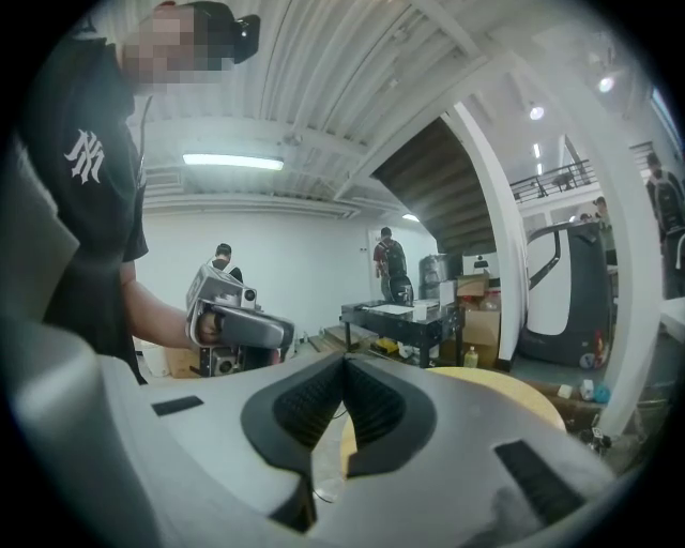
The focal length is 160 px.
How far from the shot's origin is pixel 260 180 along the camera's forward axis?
2.364 m

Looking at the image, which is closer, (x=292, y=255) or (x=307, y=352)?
(x=307, y=352)

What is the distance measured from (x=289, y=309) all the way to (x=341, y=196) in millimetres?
2283

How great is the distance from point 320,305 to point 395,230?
2.829m

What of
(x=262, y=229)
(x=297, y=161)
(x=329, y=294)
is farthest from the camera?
(x=329, y=294)

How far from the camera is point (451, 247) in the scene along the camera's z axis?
2.895 m

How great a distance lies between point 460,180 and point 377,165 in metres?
1.171

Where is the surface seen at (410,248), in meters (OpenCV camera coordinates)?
(1.997, -0.661, 4.462)

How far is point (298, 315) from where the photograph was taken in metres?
2.905

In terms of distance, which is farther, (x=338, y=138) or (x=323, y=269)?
(x=323, y=269)

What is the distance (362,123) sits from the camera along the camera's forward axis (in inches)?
58.54

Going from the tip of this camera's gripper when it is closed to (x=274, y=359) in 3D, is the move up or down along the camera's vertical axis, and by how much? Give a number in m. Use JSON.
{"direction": "down", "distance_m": 0.056}

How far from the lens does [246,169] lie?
2035 mm

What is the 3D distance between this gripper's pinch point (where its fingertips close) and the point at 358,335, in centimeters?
255.6

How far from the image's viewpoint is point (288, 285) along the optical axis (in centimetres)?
289.5

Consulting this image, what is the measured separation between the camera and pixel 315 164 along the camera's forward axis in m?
2.177

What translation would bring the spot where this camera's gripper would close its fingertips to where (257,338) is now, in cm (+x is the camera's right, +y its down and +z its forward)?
(-7.7, 1.4, 3.9)

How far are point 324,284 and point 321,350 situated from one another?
1312 mm

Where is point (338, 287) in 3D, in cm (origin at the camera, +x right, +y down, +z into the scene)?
(-5.1, 32.4, 334.0)

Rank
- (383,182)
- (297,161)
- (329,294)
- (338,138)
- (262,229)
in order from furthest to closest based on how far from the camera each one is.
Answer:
1. (329,294)
2. (262,229)
3. (383,182)
4. (297,161)
5. (338,138)

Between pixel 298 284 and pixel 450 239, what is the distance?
300.7cm

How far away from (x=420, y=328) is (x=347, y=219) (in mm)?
3218

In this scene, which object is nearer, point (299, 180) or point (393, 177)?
point (393, 177)

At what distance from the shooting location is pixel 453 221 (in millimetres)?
2358

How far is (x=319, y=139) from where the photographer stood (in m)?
1.579

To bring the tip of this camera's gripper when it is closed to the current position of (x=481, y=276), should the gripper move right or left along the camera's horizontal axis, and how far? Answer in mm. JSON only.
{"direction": "right", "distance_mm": 1439}

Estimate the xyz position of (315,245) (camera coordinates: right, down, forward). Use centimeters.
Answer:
(-52.1, -52.4, 321.6)
